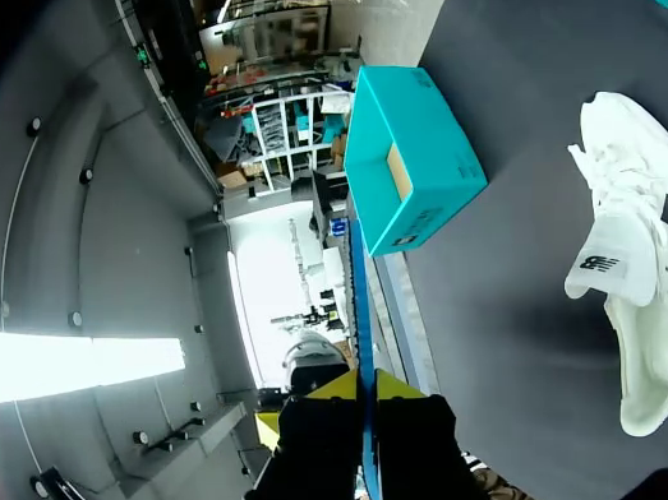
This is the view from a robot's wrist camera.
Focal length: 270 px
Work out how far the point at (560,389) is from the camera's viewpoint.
249 millimetres
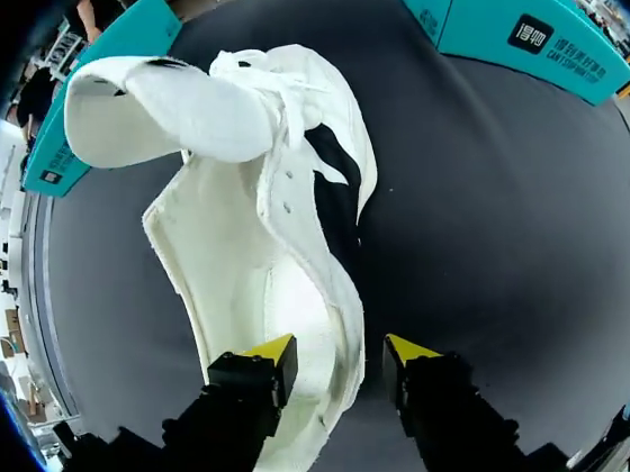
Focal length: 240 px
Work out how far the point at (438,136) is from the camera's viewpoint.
170 millimetres
